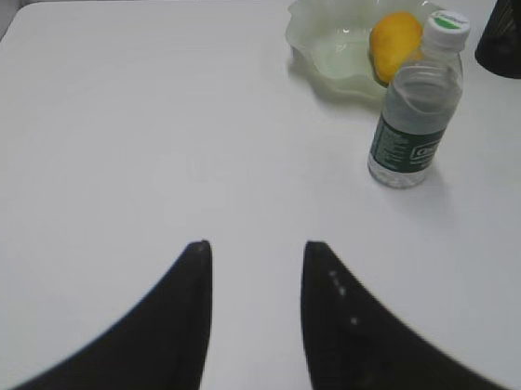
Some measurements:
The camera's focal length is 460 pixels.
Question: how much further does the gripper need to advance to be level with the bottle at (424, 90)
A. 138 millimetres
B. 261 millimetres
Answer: B. 261 millimetres

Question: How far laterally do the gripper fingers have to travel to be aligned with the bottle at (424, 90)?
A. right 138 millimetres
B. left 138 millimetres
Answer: A. right 138 millimetres

